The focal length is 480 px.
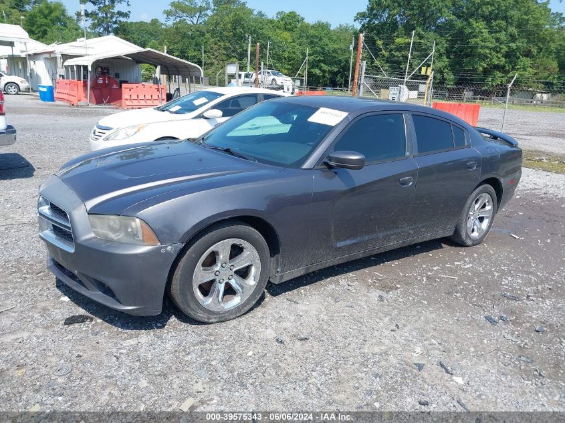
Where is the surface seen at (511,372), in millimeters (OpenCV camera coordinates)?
(1562, 1097, 3293)

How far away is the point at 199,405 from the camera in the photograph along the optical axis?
2746 millimetres

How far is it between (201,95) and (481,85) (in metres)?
51.7

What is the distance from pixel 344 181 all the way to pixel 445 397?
1832mm

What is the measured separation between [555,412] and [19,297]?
384 cm

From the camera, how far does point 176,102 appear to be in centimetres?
977

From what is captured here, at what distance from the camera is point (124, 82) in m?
26.4

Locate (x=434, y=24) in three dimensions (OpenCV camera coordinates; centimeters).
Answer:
(1954, -2399, 6197)

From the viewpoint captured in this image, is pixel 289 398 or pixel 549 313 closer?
pixel 289 398

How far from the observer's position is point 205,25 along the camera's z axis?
7619cm

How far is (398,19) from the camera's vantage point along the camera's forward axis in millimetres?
64688

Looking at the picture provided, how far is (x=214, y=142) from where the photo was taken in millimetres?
4621

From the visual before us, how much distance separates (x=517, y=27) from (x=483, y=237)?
206 feet

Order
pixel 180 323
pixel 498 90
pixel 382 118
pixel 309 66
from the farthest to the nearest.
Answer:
pixel 309 66 > pixel 498 90 > pixel 382 118 > pixel 180 323

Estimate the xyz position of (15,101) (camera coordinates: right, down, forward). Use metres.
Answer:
(-13.71, -5.67, 24.84)

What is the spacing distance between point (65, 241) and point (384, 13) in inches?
2774

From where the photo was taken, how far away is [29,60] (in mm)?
34531

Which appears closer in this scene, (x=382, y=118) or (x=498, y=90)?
(x=382, y=118)

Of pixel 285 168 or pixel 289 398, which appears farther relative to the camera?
pixel 285 168

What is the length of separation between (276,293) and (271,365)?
110 centimetres

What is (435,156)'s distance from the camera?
16.1 ft

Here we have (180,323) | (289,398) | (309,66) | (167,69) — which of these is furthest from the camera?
(309,66)

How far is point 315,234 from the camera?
3959mm
